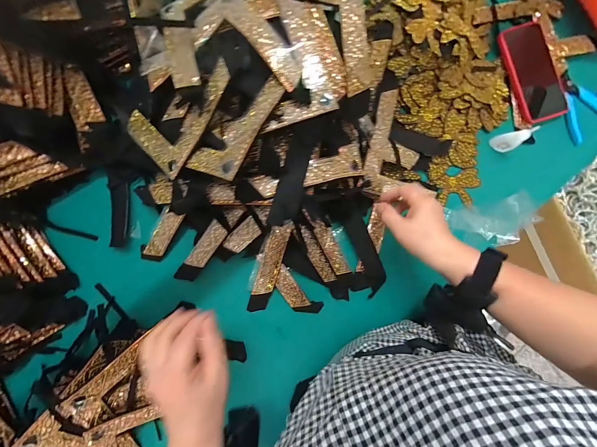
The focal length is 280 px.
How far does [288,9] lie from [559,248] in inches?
26.88

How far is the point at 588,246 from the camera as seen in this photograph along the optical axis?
0.675m

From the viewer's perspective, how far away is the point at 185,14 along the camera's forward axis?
1.114 ft

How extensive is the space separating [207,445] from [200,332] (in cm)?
9.7

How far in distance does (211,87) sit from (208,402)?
330mm

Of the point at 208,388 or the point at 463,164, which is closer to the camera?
the point at 208,388

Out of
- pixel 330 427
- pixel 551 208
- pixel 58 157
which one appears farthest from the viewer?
pixel 551 208

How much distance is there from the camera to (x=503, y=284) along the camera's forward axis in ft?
0.963

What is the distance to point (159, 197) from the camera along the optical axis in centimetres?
40.4

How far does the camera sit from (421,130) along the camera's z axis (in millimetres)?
470

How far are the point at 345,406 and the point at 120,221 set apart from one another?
41.7 cm

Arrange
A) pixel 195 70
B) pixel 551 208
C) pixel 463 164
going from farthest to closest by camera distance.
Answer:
pixel 551 208
pixel 463 164
pixel 195 70

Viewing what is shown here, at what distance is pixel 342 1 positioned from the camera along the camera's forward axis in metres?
0.348

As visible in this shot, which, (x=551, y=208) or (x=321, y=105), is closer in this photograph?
(x=321, y=105)

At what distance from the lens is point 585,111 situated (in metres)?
0.477

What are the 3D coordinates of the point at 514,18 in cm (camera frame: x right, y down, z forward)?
(37.6, -35.7, 48.5)

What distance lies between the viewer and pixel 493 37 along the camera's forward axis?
485mm

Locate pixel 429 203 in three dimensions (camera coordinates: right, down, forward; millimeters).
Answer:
(160, -24, 344)

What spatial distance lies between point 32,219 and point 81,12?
0.989ft

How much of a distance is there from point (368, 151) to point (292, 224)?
0.501 ft

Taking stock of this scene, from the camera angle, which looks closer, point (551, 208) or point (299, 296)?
point (299, 296)

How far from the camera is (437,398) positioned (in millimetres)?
164

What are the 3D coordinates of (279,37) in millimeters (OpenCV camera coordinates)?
(-22, -215, 323)
